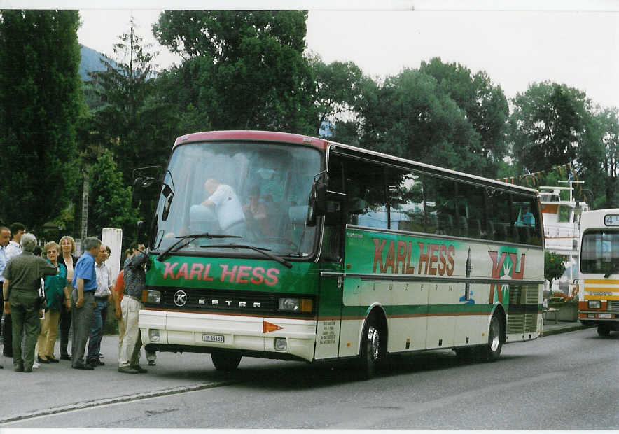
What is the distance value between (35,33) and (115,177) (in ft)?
35.5

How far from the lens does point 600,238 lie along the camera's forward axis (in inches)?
1065

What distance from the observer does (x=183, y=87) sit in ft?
171

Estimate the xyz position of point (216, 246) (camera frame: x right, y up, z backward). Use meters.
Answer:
(-1.18, -0.37, -12.35)

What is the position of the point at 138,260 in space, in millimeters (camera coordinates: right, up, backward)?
(-2390, -601, -13711)

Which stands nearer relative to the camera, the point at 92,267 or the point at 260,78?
the point at 92,267

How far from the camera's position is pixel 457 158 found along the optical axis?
2409 inches

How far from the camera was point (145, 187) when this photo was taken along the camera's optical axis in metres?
13.0

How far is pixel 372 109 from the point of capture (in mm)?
61250

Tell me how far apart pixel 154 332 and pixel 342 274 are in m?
2.56

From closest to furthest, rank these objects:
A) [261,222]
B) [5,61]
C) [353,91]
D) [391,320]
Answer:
[261,222]
[391,320]
[5,61]
[353,91]

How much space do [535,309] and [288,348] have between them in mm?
10627

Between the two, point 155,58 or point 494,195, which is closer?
point 494,195

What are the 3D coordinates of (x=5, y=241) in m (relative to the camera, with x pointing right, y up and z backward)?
(-4.61, -0.37, -14.87)

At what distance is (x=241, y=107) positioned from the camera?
49281 mm

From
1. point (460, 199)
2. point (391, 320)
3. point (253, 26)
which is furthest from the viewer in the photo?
point (253, 26)

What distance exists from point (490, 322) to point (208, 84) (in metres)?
33.0

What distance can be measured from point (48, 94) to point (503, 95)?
3295cm

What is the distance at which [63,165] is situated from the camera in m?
43.1

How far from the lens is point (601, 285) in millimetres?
26609

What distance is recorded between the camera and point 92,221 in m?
53.2

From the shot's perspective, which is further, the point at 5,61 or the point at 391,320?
the point at 5,61

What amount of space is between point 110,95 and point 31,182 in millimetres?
15984
